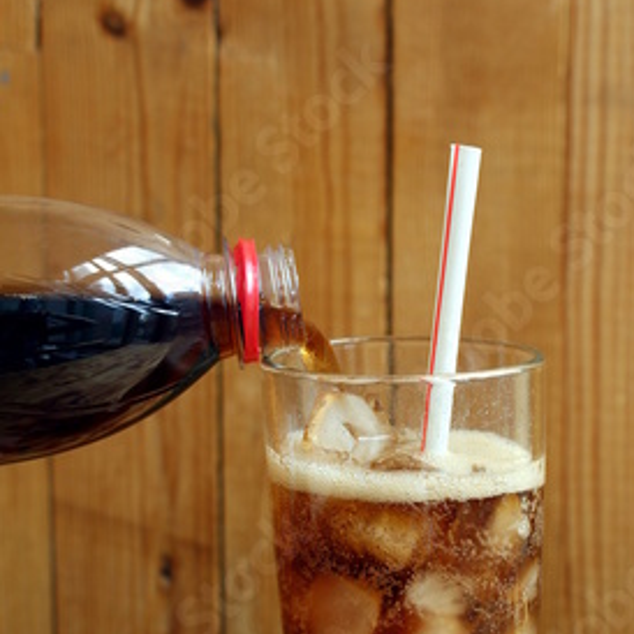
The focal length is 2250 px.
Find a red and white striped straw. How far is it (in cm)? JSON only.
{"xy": [450, 292], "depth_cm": 58.6}
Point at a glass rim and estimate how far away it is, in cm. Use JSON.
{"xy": [415, 376], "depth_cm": 58.0}
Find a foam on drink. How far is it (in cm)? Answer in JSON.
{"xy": [410, 484], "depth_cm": 57.5}
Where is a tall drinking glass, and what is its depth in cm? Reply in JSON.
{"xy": [408, 607], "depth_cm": 57.9}
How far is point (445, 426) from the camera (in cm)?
58.0
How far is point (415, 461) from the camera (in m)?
0.580
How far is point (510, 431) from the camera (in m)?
0.593
